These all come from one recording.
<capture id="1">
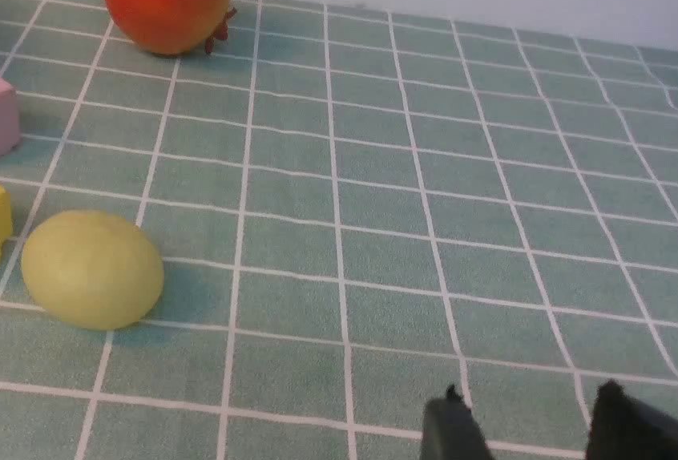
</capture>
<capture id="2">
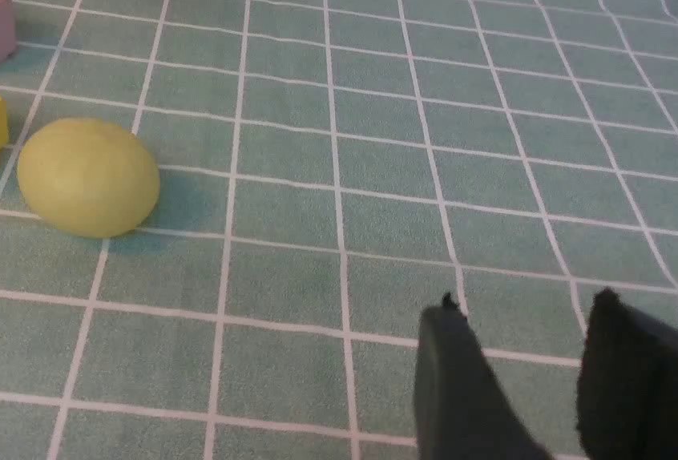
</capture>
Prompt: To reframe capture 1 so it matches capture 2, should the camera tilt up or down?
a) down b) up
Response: a)

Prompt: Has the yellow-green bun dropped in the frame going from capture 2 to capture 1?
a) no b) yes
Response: b)

